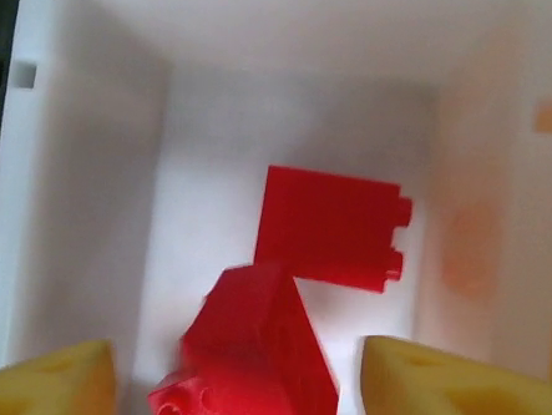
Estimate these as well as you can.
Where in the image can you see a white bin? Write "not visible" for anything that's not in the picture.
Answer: <92, 126>
